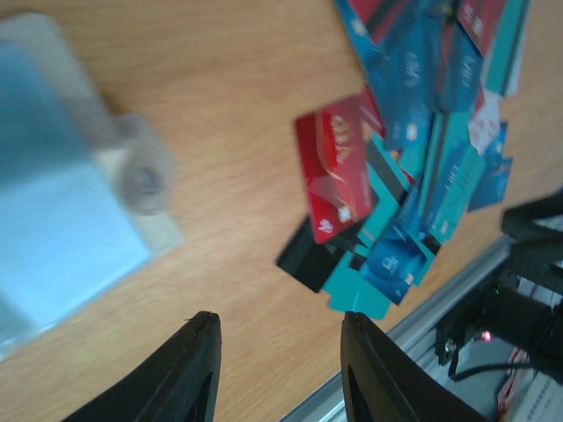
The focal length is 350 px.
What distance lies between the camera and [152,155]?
0.15 metres

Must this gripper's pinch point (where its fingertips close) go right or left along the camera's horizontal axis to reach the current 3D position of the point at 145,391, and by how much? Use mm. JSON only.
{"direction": "left", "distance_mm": 22}

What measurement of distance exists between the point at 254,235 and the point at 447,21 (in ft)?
0.67

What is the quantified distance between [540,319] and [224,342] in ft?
1.21

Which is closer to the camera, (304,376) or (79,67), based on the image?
(79,67)

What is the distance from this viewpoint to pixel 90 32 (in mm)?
126

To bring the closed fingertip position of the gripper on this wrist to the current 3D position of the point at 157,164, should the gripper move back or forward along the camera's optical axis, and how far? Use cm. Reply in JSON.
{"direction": "forward", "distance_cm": 6.0}

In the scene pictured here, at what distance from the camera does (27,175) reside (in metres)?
0.12

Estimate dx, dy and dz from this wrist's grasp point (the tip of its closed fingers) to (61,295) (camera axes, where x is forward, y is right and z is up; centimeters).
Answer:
(4.3, -8.9, -0.2)

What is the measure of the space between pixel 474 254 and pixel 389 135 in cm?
24.4

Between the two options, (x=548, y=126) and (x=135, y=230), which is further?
(x=548, y=126)

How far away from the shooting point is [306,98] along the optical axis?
194 mm

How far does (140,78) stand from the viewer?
141 mm

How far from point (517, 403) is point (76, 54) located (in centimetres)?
94.5

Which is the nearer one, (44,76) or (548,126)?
(44,76)

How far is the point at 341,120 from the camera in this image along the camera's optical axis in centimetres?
21.4

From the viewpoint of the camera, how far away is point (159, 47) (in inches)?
5.58

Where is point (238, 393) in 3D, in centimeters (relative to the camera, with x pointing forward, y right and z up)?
(23.0, -2.7, -12.4)

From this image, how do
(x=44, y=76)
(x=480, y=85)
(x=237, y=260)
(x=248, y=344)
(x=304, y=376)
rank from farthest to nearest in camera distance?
(x=480, y=85)
(x=304, y=376)
(x=248, y=344)
(x=237, y=260)
(x=44, y=76)

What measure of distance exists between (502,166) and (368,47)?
26.3 centimetres

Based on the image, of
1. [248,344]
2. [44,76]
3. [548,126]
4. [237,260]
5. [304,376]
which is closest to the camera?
[44,76]

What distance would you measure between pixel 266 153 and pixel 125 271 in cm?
9.2

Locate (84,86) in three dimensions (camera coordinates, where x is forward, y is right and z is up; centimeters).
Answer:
(12.7, -7.3, 4.5)

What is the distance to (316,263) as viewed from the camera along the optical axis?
237 mm

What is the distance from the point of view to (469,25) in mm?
256

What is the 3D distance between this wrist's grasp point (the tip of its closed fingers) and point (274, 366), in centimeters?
16.8

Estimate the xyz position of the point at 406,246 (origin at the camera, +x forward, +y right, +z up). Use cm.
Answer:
(29.8, 11.1, -3.3)
